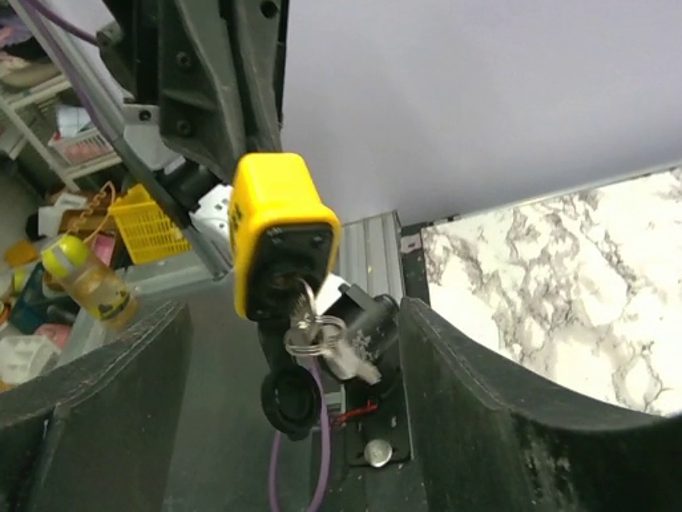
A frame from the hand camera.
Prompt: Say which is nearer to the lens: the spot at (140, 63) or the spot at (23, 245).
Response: the spot at (140, 63)

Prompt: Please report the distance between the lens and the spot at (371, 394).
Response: around 0.603 m

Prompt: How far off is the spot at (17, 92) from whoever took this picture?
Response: around 2.151 m

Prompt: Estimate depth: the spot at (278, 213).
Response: around 0.146 m

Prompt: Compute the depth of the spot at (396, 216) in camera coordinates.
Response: around 0.826 m

